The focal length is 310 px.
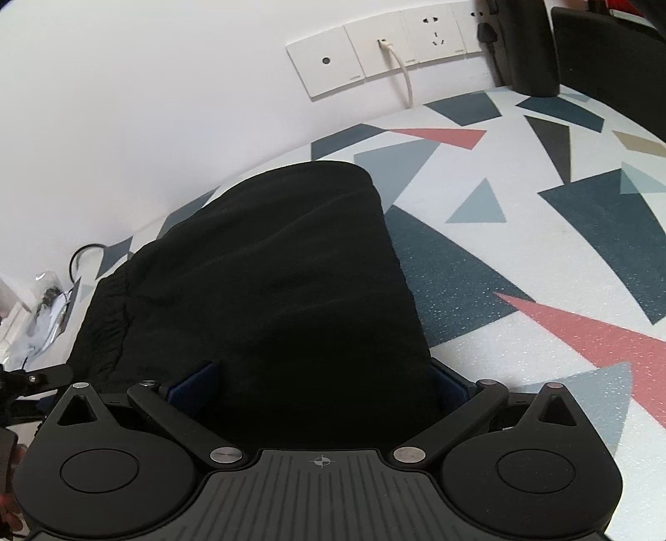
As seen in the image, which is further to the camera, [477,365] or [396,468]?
[477,365]

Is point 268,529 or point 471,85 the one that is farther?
point 471,85

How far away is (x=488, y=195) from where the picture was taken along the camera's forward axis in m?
0.222

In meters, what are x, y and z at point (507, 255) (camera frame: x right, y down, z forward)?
(0.125, -0.022, 0.179)

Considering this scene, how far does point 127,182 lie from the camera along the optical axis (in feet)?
1.447

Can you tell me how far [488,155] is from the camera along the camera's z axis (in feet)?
0.852

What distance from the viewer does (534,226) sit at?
18.5cm

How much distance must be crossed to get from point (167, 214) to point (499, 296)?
49.6 cm

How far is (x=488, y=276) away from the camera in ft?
0.579

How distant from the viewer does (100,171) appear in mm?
416

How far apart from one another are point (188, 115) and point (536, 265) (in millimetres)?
467

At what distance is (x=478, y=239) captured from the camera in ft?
0.651

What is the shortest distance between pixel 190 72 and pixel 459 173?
37.9cm

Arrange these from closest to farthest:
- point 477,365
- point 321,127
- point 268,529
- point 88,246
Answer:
point 268,529 → point 477,365 → point 321,127 → point 88,246

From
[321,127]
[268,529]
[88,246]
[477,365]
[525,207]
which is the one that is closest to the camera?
[268,529]

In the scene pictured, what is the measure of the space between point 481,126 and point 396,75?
0.515ft

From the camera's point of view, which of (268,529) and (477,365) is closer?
(268,529)

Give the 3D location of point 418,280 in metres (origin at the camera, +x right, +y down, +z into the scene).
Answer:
(0.065, -0.006, 0.197)

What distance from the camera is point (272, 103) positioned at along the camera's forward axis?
391mm

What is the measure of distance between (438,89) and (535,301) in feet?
1.297

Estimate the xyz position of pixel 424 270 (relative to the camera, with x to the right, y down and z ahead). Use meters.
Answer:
(0.070, -0.012, 0.200)

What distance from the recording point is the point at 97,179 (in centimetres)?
42.4

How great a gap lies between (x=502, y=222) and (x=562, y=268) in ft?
0.198
